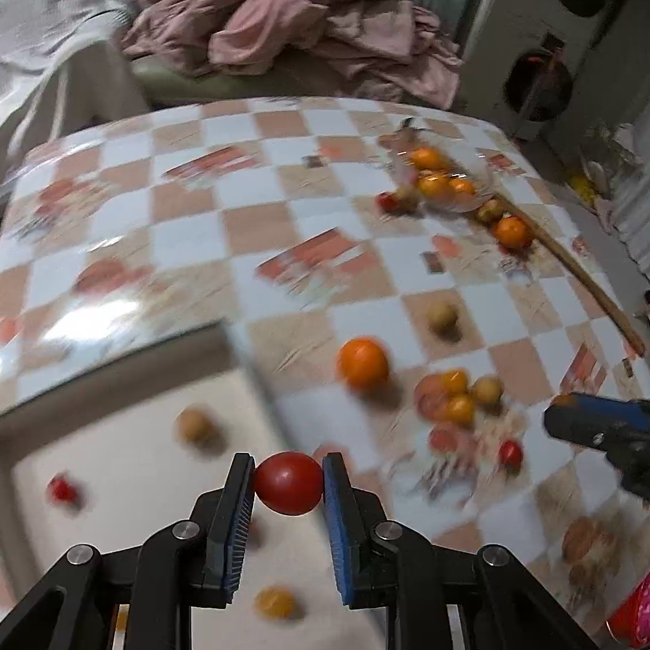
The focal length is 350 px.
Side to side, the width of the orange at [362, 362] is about 3.4 centimeters.
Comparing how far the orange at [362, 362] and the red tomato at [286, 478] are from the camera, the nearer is the red tomato.
